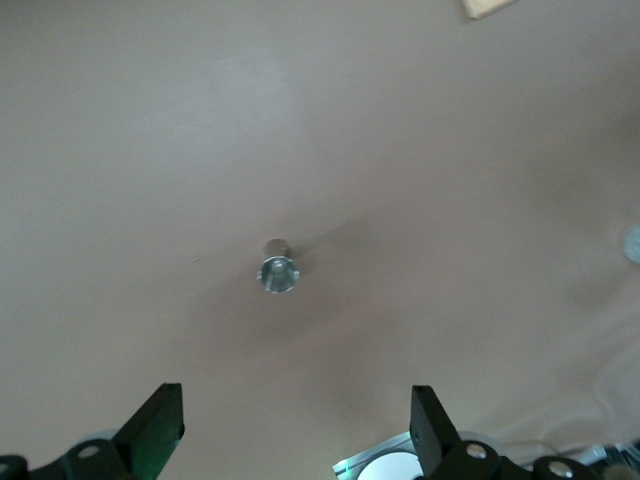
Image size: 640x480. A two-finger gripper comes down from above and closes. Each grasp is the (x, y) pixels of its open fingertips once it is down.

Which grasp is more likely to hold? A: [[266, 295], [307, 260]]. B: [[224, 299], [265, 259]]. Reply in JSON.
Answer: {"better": "A", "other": "finger_hits_object"}

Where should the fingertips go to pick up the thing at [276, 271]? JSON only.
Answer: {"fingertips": [[253, 270], [305, 265]]}

